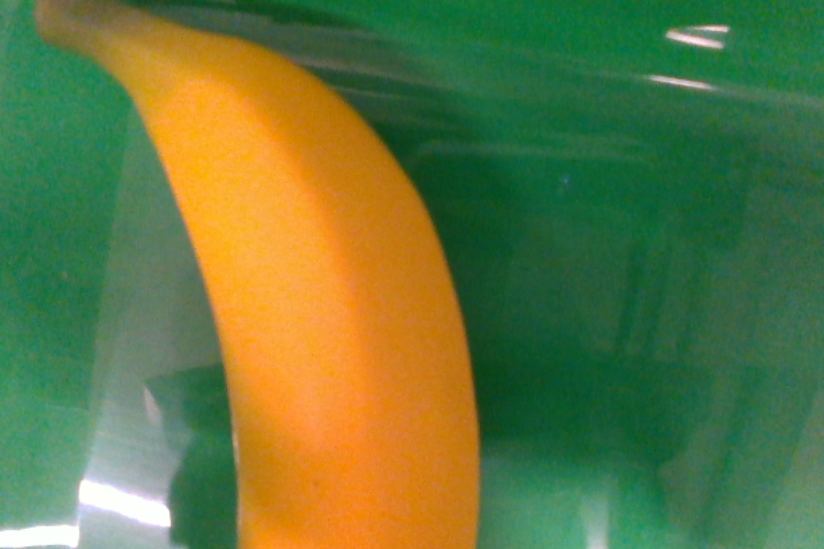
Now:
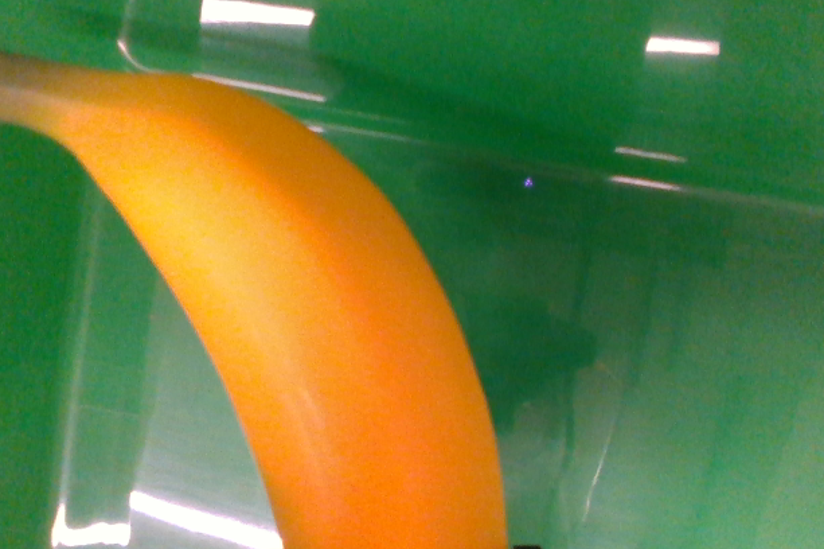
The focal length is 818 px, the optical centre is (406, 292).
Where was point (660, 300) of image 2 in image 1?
[736, 243]
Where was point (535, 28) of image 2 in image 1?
out of view
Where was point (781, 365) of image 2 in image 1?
out of view
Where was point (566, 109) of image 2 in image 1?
out of view
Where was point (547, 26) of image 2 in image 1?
out of view
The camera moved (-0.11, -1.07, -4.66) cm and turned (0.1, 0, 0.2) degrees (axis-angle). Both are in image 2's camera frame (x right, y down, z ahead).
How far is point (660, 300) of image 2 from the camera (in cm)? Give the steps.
Match in image 1: (736, 243)
Lens distortion: small
Without the rotation = (736, 243) rotated by (-0.1, 0, -0.2) degrees = (736, 243)
Disparity in x = 736 − 660 = 76 px
Pixels from centre = 736 − 406 = 330 px
Depth = (focal length × move right − pixels from centre × move ahead) ÷ disparity = (818 × (-0.11) − 330 × (-4.66)) ÷ 76 = (-89.98 − (-1537.8)) ÷ 76 = 1447.82 ÷ 76 = 19.1 cm
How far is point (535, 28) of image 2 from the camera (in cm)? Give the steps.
Match in image 1: out of view, so can't triangulate
Depth by eye ≈ 18.8 cm
